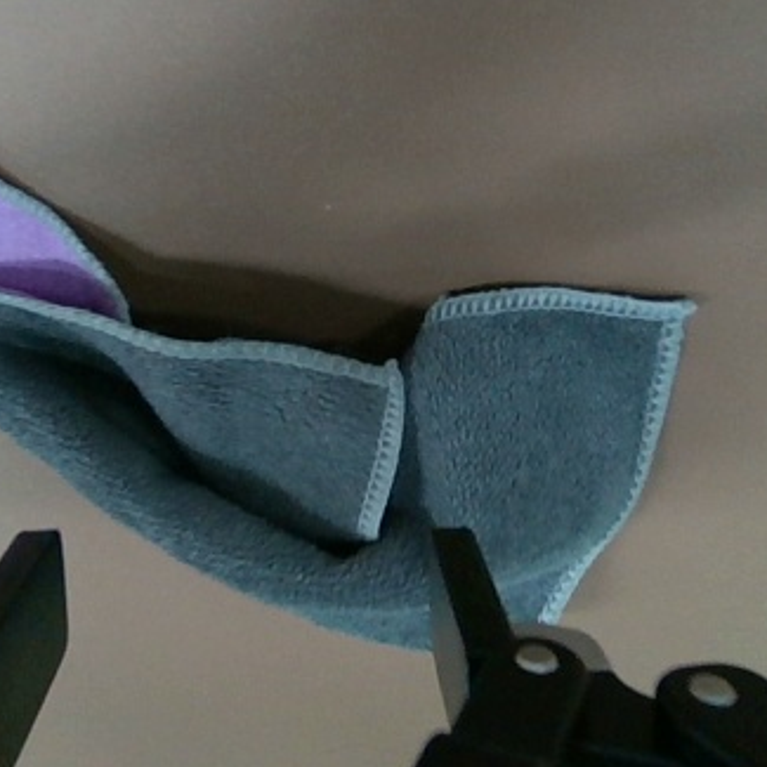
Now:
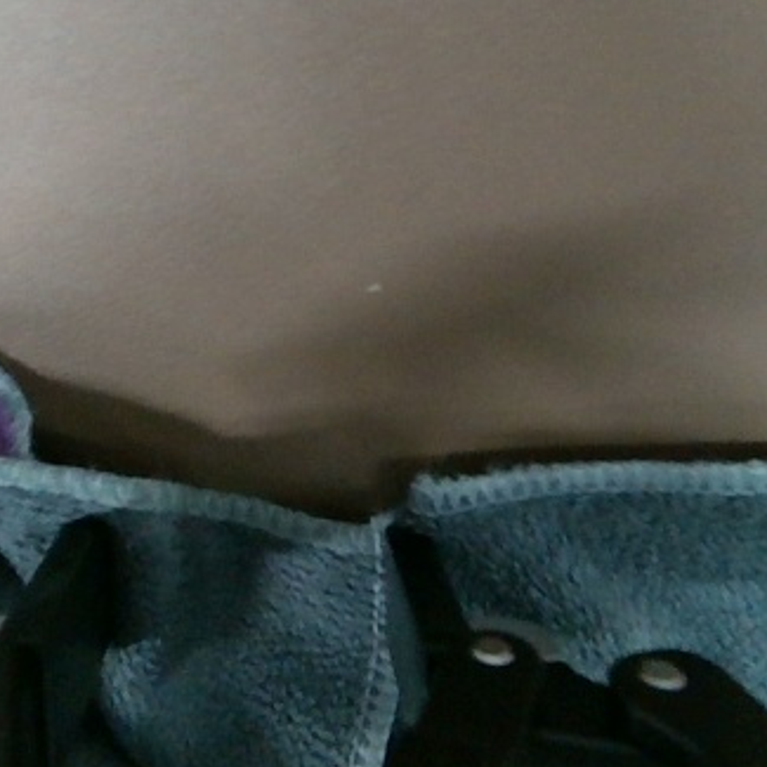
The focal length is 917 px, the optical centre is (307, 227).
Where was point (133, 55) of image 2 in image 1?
[206, 65]
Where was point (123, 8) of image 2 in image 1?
[201, 40]
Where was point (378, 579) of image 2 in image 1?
[358, 373]
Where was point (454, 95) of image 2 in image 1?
[378, 80]
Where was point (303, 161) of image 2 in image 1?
[300, 120]
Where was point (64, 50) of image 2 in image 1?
[167, 64]
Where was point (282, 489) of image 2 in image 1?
[298, 328]
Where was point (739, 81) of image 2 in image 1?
[518, 66]
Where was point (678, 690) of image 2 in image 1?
on the gripper
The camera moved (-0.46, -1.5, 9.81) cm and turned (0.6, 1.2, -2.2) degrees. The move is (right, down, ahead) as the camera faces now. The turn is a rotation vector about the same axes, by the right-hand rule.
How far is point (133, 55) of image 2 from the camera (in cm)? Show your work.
Match in image 1: (206, 65)
Lens distortion: small
Without the rotation = (206, 65) rotated by (-0.6, -1.2, 2.2) degrees = (193, 70)
Shift in x = 193 - 133 = 60 px
Pixels from centre = 193 - 307 = -114 px
Depth = (focal length * move right - pixels from centre * move ahead) / shift = (917 * (-0.46) - (-114) * 9.81) / 60 = (-421.82 - (-1118.34)) / 60 = 696.52 / 60 = 11.6 cm
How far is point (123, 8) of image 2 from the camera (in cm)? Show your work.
Match in image 1: (201, 40)
Lens distortion: small
Without the rotation = (201, 40) rotated by (-0.6, -1.2, 2.2) degrees = (189, 45)
Shift in x = 189 - 123 = 66 px
Pixels from centre = 189 - 307 = -118 px
Depth = (focal length * move right - pixels from centre * move ahead) / shift = (917 * (-0.46) - (-118) * 9.81) / 66 = (-421.82 - (-1157.58)) / 66 = 735.76 / 66 = 11.1 cm
